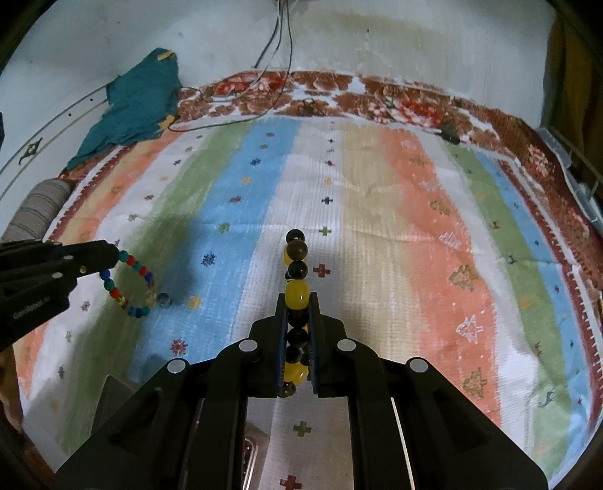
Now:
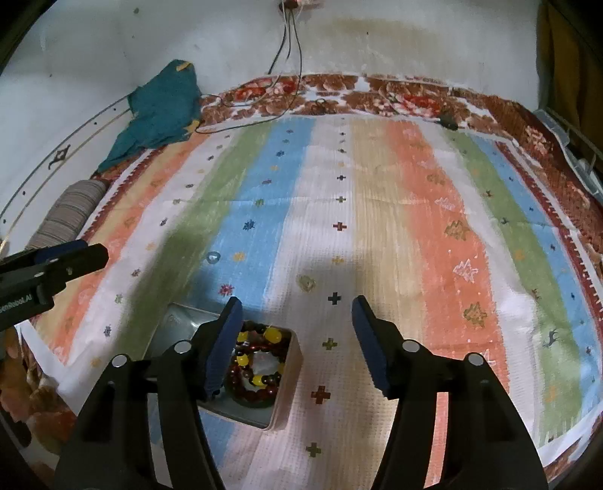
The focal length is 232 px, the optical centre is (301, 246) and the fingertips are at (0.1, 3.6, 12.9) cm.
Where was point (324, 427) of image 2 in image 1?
out of view
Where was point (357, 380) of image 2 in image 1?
[334, 473]
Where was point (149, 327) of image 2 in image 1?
[96, 381]
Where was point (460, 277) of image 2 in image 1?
[463, 339]
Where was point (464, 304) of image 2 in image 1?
[465, 372]
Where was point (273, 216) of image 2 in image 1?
[239, 250]
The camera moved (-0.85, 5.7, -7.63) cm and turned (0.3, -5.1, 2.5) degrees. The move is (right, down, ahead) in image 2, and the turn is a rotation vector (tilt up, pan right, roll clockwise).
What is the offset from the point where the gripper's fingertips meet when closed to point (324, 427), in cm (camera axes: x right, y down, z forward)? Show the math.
Same point in image 1: out of view, so can't triangulate
Depth ≈ 16.8 cm
Right of the camera ≈ 2.2 cm
Down from the camera ≈ 17.0 cm
From the fingertips = (right, down, depth) − fingertips = (2.2, 17.0, 16.8) − (0.1, 3.6, 12.9) = (2.1, 13.4, 3.9) cm
Between the fingers? no
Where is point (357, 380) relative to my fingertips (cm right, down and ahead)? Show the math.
Same point in image 1: (334, 473)
Lens distortion: too large to triangulate
Depth ≈ 19.9 cm
Right of the camera ≈ 5.6 cm
Down from the camera ≈ 13.5 cm
From the fingertips = (right, down, depth) − fingertips = (5.6, 13.5, 19.9) − (0.1, 3.6, 12.9) = (5.5, 9.9, 7.0) cm
Between the fingers? no
